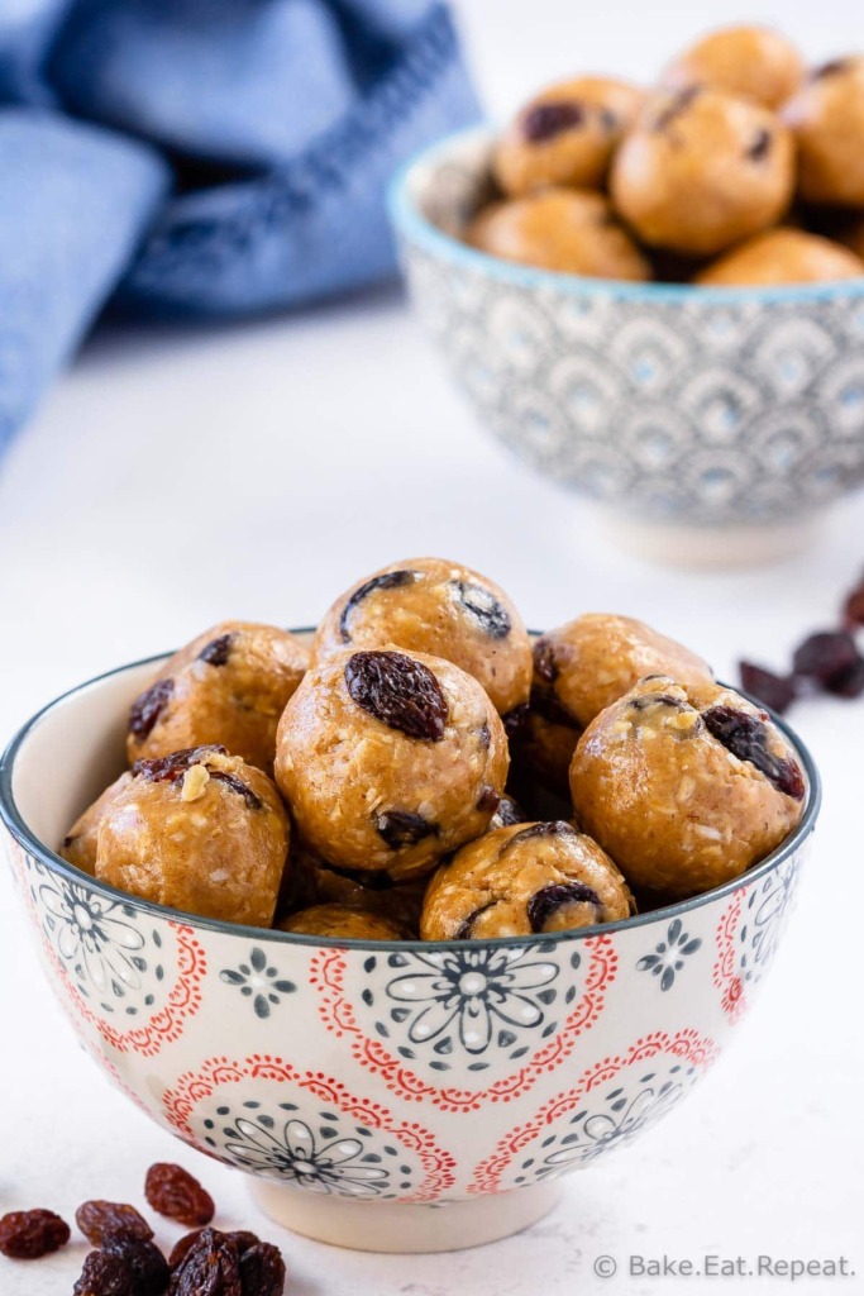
Could you tell me the width of the ball-shaped energy bite at pixel (685, 787)? Tell me briefly.
=> The ball-shaped energy bite at pixel (685, 787): about 3.2 centimeters.
Could you tell me the width of the raisin at pixel (397, 694)? Tell me briefly.
=> The raisin at pixel (397, 694): about 1.0 centimeters.
What's the physical length of the bowl foot base at pixel (404, 1218)? Tell me briefly.
=> I'd put the bowl foot base at pixel (404, 1218) at 4.1 centimeters.
Looking at this picture, how long is the raisin at pixel (397, 694)? Tell me briefly.
=> Approximately 1.6 centimeters.
